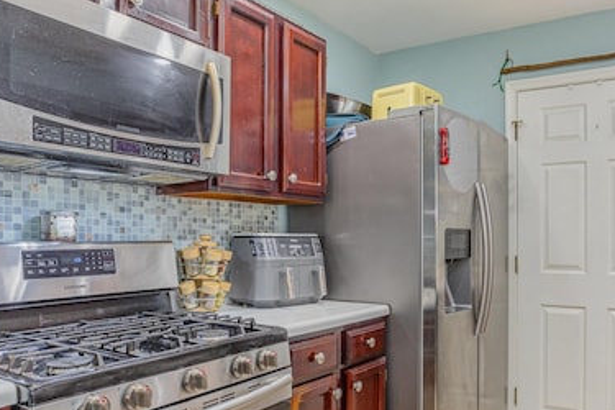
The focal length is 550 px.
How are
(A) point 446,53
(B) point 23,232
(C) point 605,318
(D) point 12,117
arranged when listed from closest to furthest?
(D) point 12,117 → (B) point 23,232 → (C) point 605,318 → (A) point 446,53

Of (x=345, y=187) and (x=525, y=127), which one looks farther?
(x=525, y=127)

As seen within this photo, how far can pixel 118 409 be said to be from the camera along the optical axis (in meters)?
1.28

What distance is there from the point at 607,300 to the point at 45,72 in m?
2.66

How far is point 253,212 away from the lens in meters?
2.70

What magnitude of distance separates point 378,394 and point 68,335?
1.21 metres

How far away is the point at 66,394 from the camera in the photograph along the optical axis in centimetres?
120

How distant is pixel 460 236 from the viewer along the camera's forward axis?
2.46 m

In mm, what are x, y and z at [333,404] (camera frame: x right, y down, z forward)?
(101, 748, 2024)

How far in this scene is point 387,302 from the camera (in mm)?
2351

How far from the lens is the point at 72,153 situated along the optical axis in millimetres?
1613

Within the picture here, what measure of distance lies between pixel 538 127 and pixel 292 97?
145cm

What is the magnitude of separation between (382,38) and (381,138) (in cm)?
119

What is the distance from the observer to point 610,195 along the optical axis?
107 inches

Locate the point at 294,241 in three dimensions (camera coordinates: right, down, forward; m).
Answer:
(-0.05, 0.17, 2.44)

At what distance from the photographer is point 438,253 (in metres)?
2.28

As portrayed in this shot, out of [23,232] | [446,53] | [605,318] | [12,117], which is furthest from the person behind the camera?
[446,53]

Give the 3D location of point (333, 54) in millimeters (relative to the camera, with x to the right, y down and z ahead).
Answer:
(166, -863, 3261)

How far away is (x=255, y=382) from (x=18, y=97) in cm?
97

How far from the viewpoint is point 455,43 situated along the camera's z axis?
3.33 m

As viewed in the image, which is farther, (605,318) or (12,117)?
(605,318)

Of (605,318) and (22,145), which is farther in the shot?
(605,318)

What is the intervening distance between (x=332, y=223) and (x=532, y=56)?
1.54 metres
